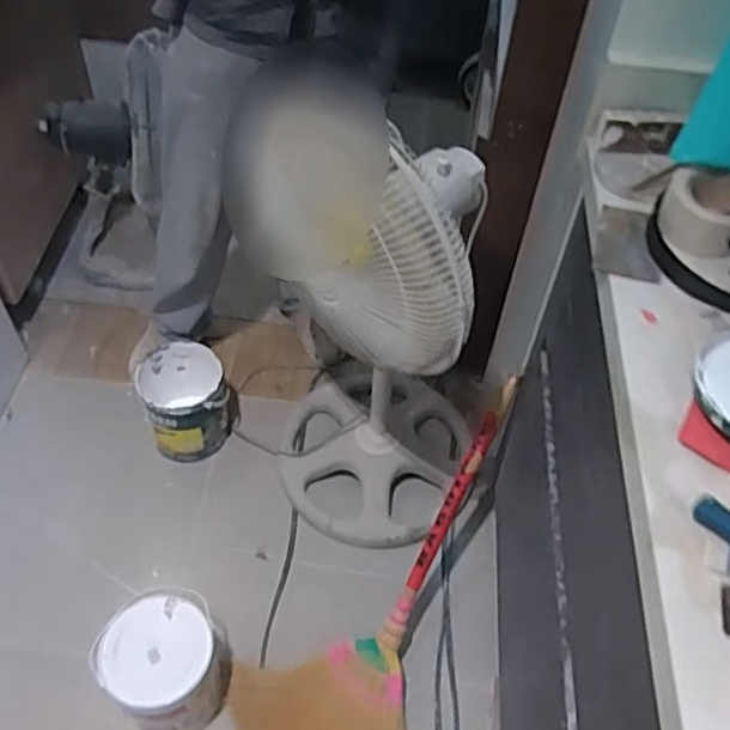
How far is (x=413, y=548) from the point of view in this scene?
1469mm

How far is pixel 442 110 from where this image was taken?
8.725 ft

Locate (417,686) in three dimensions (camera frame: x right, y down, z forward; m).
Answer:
(0.094, 0.580, 1.385)

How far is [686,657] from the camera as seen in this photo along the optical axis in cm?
56.0

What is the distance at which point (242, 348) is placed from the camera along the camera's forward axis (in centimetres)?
183.2

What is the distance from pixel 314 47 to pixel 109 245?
106.2cm

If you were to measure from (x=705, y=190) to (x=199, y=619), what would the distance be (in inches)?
37.27

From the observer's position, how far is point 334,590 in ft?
4.755

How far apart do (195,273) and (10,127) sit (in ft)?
1.677

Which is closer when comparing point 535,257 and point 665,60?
point 665,60

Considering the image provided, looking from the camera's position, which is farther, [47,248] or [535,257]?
[47,248]

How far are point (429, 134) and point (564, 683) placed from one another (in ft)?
7.069

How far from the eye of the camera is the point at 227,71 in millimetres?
1166

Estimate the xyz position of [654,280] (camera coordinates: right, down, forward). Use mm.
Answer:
(306, -89, 812)

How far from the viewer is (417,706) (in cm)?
135.7

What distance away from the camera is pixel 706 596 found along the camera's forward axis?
1.929 feet

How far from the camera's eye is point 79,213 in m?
2.007

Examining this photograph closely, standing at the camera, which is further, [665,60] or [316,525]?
[316,525]

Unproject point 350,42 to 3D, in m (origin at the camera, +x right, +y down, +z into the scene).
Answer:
(-0.023, -0.503, 1.197)

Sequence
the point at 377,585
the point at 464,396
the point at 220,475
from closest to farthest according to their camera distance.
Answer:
1. the point at 377,585
2. the point at 220,475
3. the point at 464,396

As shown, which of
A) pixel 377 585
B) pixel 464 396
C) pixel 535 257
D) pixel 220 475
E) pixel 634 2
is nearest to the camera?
pixel 634 2

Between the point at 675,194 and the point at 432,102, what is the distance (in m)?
1.934

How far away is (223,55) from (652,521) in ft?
2.970
